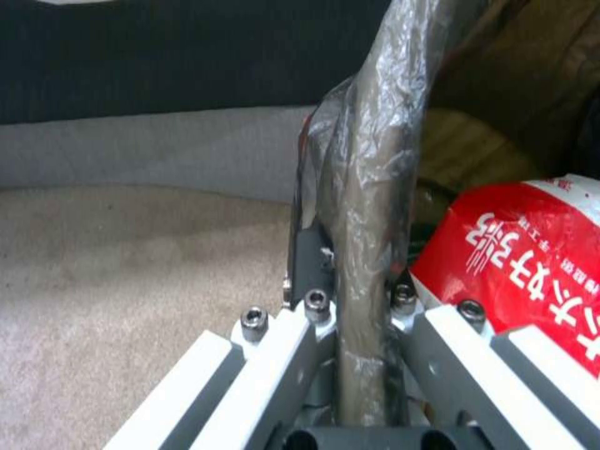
Of the spot at [15, 148] and the spot at [169, 272], which sits deeper in the scene?
The spot at [15, 148].

Determine whether the spot at [55, 322] is located at a distance greater than 30 inches from the camera. Return a boolean.
False

Between the spot at [237, 139] and the spot at [114, 114], which is further from where the shot was taken?
The spot at [237, 139].

